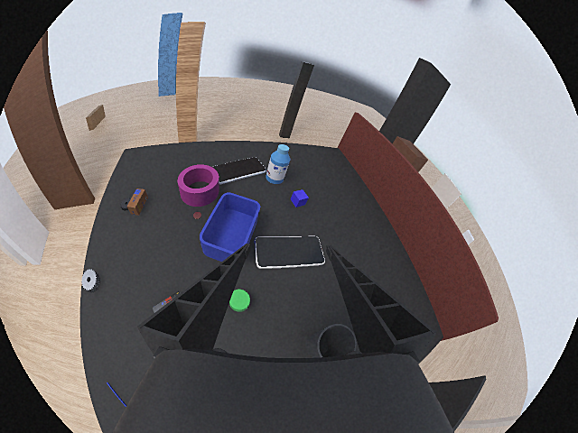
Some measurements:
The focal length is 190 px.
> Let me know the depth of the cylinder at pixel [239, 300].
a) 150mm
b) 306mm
b
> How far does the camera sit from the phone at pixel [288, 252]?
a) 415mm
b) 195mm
a
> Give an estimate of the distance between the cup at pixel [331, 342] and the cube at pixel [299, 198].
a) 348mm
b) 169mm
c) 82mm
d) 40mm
a
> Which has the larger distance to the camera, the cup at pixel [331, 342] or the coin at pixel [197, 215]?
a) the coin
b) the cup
a
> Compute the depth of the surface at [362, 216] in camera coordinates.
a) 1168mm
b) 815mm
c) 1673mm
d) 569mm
d
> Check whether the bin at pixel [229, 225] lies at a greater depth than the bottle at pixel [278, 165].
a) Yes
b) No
b
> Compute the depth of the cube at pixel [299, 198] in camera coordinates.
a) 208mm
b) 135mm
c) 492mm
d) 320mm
c
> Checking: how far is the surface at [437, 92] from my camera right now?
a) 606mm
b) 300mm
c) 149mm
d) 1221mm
d
